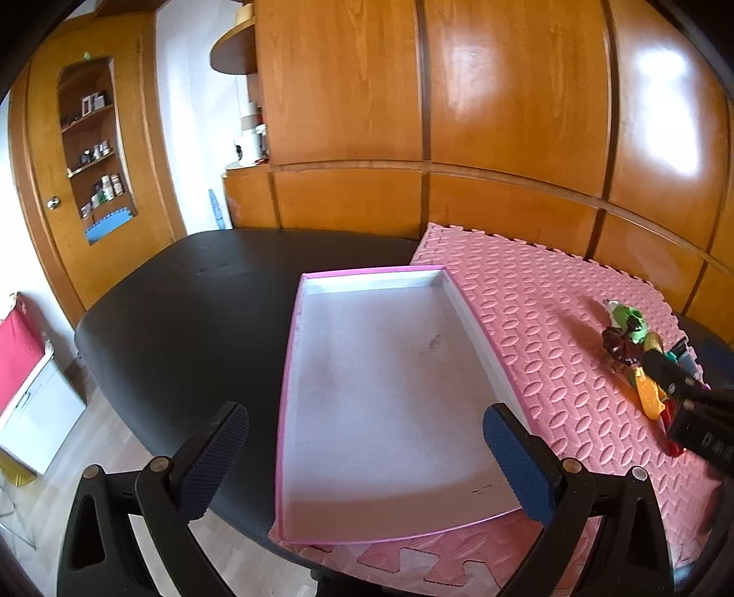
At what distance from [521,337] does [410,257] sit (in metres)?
0.260

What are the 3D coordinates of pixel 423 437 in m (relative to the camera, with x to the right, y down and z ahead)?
(0.046, 0.093, 0.210)

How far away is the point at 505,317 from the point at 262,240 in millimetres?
566

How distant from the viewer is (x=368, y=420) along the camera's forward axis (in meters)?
0.224

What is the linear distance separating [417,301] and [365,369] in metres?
0.125

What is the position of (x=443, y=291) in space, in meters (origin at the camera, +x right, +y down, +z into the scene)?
(0.102, -0.038, 0.358)

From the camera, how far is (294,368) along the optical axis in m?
0.260

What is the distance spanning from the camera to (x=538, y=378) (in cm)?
25.1

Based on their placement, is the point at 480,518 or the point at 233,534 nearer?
the point at 480,518

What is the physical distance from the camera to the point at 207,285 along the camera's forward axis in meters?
0.494

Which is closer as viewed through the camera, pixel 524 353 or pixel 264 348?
pixel 524 353

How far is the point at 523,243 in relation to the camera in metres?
0.498

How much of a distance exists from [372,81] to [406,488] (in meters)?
0.634

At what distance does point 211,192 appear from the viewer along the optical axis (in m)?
1.040

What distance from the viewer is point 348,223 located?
64.1 cm

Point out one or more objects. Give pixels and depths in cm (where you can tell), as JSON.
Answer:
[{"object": "pink foam mat", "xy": [542, 294], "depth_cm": 36.3}, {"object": "black oval table", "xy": [184, 303], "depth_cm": 44.9}, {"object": "wooden panelled wall", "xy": [505, 92]}, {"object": "shallow pink-rimmed tray", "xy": [294, 368]}]

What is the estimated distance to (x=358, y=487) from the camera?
0.179 meters
